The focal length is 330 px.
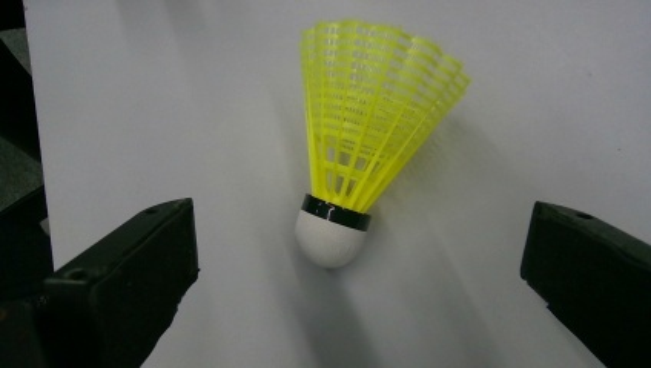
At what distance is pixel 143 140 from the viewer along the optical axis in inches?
6.81

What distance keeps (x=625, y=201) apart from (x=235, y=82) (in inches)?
7.21

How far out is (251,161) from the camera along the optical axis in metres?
0.16

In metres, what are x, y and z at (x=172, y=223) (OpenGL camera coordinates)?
(-0.031, -0.008, -0.068)

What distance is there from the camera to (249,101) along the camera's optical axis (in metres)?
0.17

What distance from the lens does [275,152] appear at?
0.16 metres

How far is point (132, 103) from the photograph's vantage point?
0.18m

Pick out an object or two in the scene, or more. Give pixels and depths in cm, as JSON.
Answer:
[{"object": "shuttlecock", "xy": [361, 138], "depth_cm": 11.1}]

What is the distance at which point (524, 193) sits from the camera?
0.14m

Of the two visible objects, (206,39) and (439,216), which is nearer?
(439,216)

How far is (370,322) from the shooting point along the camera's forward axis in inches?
5.04

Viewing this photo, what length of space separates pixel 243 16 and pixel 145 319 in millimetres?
182

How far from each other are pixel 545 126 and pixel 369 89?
0.298ft

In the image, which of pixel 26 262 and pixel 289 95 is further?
pixel 26 262

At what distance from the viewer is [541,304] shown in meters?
0.12

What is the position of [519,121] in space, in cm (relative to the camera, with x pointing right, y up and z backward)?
(8.7, 2.8, -14.8)

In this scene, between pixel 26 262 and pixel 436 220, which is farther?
pixel 26 262

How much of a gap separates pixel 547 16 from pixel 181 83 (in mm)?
193
